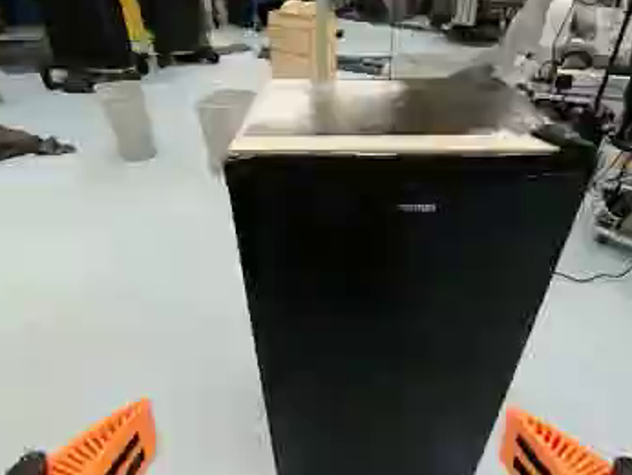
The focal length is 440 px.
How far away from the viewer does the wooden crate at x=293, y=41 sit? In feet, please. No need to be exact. About 12 feet
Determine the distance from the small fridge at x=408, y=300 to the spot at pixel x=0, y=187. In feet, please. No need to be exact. About 9 feet
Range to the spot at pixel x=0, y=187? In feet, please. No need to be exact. About 8 feet
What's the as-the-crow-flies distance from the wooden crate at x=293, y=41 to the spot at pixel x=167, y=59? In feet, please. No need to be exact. About 7 feet
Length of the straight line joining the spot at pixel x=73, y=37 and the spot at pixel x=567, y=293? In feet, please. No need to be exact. About 15 feet
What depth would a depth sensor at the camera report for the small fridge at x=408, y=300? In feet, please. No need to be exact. About 2 feet
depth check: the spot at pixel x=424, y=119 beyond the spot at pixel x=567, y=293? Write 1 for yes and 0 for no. 0
